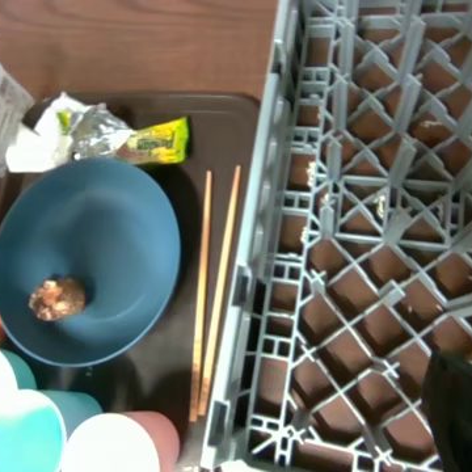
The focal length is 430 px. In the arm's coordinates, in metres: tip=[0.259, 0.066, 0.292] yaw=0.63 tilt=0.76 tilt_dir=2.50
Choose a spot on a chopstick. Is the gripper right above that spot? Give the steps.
Chopstick: at (206, 205)
Going straight down, the gripper lands at: (300, 368)
Gap right in the image ≈ -0.085 m
Gap up in the image ≈ 0.156 m
Image right, in the arm's axes = (cos(yaw), sin(yaw)) = (cos(0.63), sin(0.63)) = (0.808, 0.589)
Image up, in the arm's axes = (-sin(yaw), cos(yaw)) = (-0.589, 0.808)
Move = gap right * image right + gap up * image up = -0.085 * (0.808, 0.589) + 0.156 * (-0.589, 0.808) = (-0.161, 0.076) m
Goal = tip + move = (0.259, 0.066) + (-0.161, 0.076) = (0.098, 0.142) m
Length of the move = sqrt((-0.161)^2 + 0.076^2) = 0.178 m
Lined up (within 0.02 m)? 0.178 >= 0.02, so no
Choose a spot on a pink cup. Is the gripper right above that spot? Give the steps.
Pink cup: at (139, 432)
Going straight down, the gripper lands at: (300, 368)
Gap right in the image ≈ -0.113 m
Gap up in the image ≈ -0.045 m
Image right, in the arm's axes = (cos(yaw), sin(yaw)) = (cos(0.63), sin(0.63)) = (0.808, 0.589)
Image up, in the arm's axes = (-sin(yaw), cos(yaw)) = (-0.589, 0.808)
Move = gap right * image right + gap up * image up = -0.113 * (0.808, 0.589) + (-0.045) * (-0.589, 0.808) = (-0.065, -0.103) m
Goal = tip + move = (0.259, 0.066) + (-0.065, -0.103) = (0.194, -0.037) m
Length of the move = sqrt((-0.065)^2 + (-0.103)^2) = 0.122 m
Lined up (within 0.02 m)? 0.122 >= 0.02, so no
